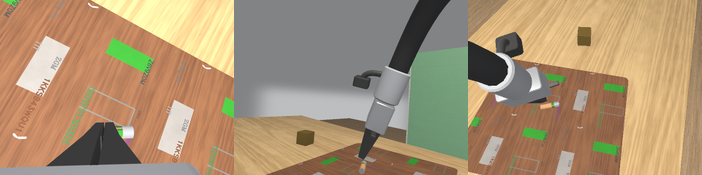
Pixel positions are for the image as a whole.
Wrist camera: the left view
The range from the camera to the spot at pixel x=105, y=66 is 22 cm.
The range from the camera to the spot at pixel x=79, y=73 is 21 cm.
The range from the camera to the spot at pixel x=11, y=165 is 18 cm.
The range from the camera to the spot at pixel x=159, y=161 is 21 cm.
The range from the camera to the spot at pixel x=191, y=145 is 23 cm.
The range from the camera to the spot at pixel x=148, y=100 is 23 cm.
